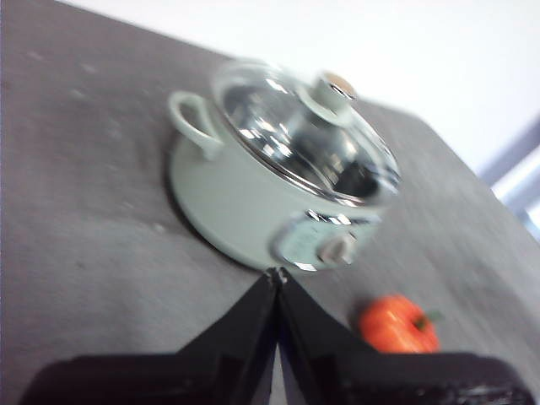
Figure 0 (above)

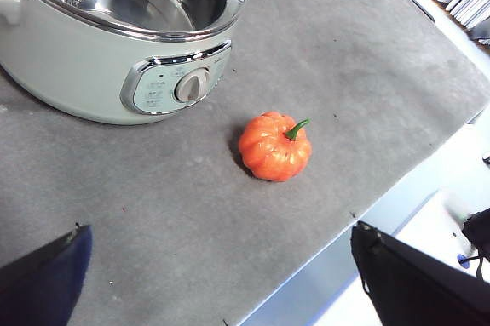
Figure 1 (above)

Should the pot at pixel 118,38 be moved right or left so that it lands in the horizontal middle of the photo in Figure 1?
Right.
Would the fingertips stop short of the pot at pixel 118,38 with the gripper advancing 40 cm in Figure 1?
No.
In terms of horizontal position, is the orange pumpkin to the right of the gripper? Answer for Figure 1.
Yes.
